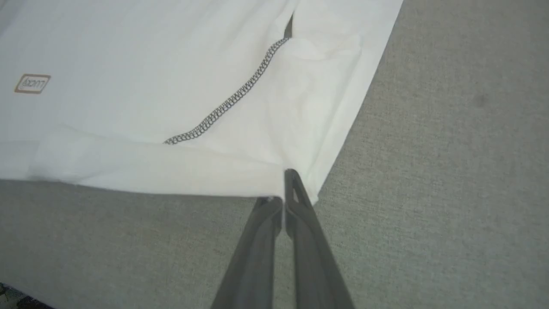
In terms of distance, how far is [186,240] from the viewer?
145 mm

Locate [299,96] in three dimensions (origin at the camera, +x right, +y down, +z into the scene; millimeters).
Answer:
(18, -42, 158)

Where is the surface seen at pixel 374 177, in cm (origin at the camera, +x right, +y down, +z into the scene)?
(7.5, 1.7, 16.0)

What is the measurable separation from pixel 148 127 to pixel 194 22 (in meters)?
0.107

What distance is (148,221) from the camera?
0.492 feet

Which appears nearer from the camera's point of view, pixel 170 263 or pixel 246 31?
pixel 170 263

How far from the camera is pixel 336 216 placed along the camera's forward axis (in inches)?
6.02

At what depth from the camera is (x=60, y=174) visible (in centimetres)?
15.1

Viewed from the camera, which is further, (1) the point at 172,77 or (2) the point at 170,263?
(1) the point at 172,77

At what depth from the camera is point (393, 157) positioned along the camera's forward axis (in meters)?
0.164

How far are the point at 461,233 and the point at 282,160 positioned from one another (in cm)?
13.7

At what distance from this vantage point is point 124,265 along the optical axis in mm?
141

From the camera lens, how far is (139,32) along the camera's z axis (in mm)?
193

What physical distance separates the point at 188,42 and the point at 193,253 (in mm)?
174

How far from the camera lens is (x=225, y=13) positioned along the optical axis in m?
0.194

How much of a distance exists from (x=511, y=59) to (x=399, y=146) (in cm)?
14.4

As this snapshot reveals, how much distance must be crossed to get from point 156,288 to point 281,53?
7.46 inches

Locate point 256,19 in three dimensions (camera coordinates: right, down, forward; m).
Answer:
(-0.016, -0.121, 0.189)

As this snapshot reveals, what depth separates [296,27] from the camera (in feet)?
0.597

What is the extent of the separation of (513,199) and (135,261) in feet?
0.895

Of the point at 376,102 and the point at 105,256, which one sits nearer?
the point at 105,256
